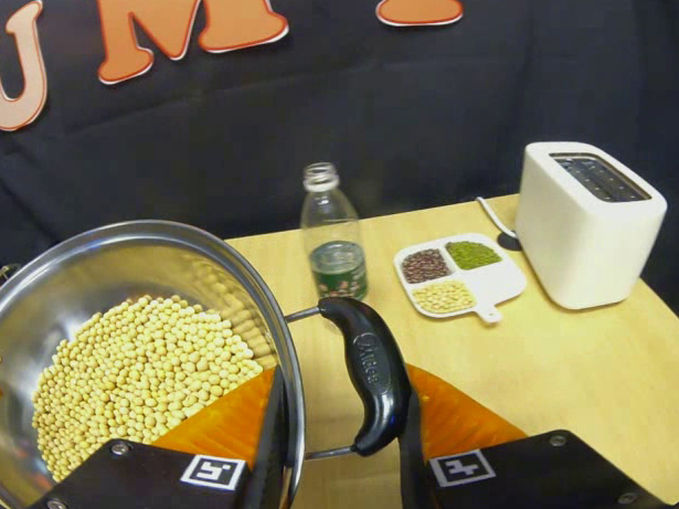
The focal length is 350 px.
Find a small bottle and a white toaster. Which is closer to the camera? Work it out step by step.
Small bottle: pixel (332, 232), depth ≈ 33.6 cm
White toaster: pixel (590, 221), depth ≈ 29.0 cm
Depths: 29.0 < 33.6
Answer: white toaster
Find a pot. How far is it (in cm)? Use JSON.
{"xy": [87, 271], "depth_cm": 21.8}
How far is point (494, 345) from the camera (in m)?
0.34
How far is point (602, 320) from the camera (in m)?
0.32
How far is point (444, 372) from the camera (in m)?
0.33
